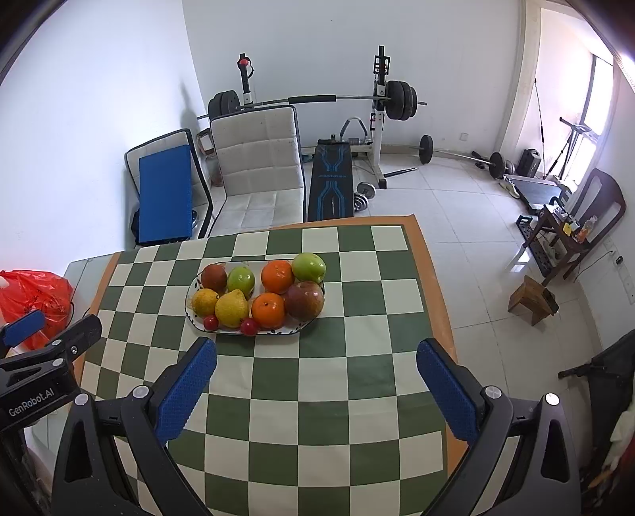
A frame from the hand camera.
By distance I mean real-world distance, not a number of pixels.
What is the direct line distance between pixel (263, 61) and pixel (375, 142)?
1.17 m

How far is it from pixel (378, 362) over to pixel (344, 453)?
0.16 m

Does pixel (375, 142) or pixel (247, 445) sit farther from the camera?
pixel (375, 142)

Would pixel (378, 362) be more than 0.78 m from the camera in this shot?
no

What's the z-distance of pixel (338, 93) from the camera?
1.68 m

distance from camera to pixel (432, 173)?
1.94 m

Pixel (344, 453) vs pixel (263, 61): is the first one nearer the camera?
yes

